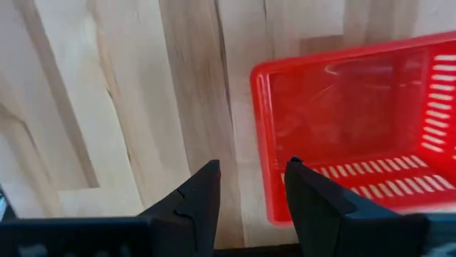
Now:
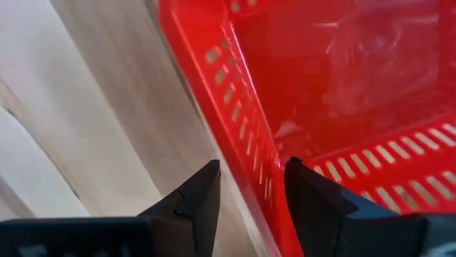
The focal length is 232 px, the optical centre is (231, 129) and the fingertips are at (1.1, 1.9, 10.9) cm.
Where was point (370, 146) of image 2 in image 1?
[343, 163]
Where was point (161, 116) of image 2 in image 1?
[207, 116]
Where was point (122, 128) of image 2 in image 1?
[179, 120]
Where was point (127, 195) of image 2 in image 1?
[167, 169]
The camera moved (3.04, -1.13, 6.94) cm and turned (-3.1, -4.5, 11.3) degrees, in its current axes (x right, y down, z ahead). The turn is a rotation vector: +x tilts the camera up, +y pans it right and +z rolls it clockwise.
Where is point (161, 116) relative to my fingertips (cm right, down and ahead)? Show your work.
Same point in image 1: (207, 116)
Lens distortion: small
With the camera's turn undone = (207, 116) rotated by (3.1, 4.5, -11.3) degrees = (222, 107)
Parallax in x = 222 - 161 = 61 px
Pixels from centre = 222 - 231 = -9 px
Depth = (focal length * move right - pixels from centre * move ahead) / parallax = (232 * 3.04 - (-9) * 6.94) / 61 = (705.28 - (-62.46)) / 61 = 767.74 / 61 = 12.6 cm
Right of the camera = (x - centre x) * depth / focal length = (161 - 231) * 12.6 / 232 = -3.8 cm
Down from the camera = (y - centre y) * depth / focal length = (116 - 129) * 12.6 / 232 = -0.7 cm
From the fingertips = (right, down, depth) - fingertips = (-3.8, -0.7, 12.6) - (1.1, 1.9, 10.9) = (-4.9, -2.6, 1.7) cm
Would the fingertips close on that exact spot? no
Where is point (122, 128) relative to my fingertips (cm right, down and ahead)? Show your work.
Same point in image 1: (179, 120)
Lens distortion: small
With the camera's turn undone = (179, 120) rotated by (3.1, 4.5, -11.3) degrees = (196, 116)
Parallax in x = 196 - 122 = 74 px
Pixels from centre = 196 - 231 = -35 px
Depth = (focal length * move right - pixels from centre * move ahead) / parallax = (232 * 3.04 - (-35) * 6.94) / 74 = (705.28 - (-242.9)) / 74 = 948.18 / 74 = 12.8 cm
Right of the camera = (x - centre x) * depth / focal length = (122 - 231) * 12.8 / 232 = -6.0 cm
Down from the camera = (y - centre y) * depth / focal length = (128 - 129) * 12.8 / 232 = -0.1 cm
From the fingertips = (right, down, depth) - fingertips = (-6.0, -0.1, 12.8) - (1.1, 1.9, 10.9) = (-7.1, -2.0, 1.9) cm
Would the fingertips close on that exact spot? no
